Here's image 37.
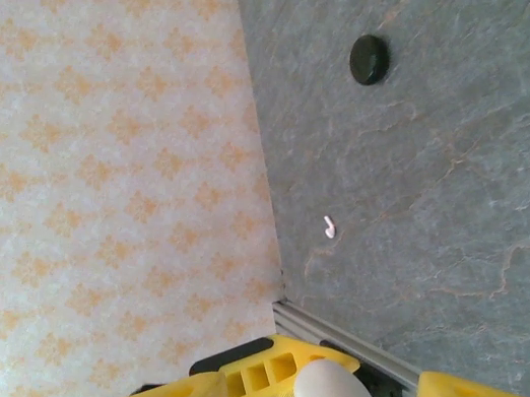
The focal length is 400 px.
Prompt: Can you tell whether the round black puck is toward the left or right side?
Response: right

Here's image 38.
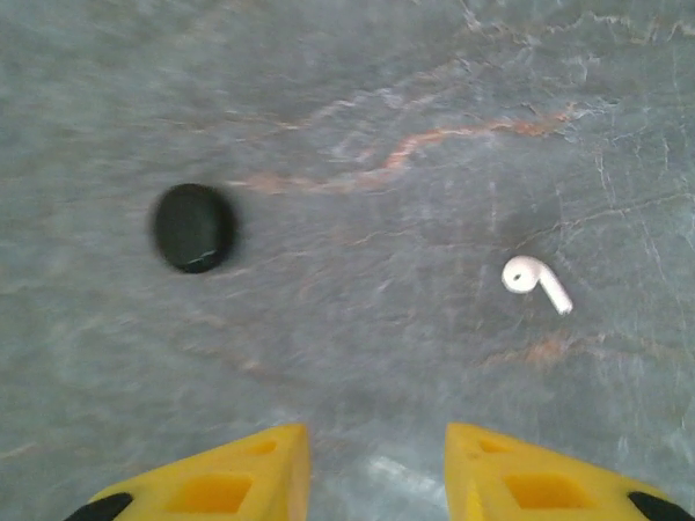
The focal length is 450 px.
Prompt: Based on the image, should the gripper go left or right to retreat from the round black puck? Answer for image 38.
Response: right

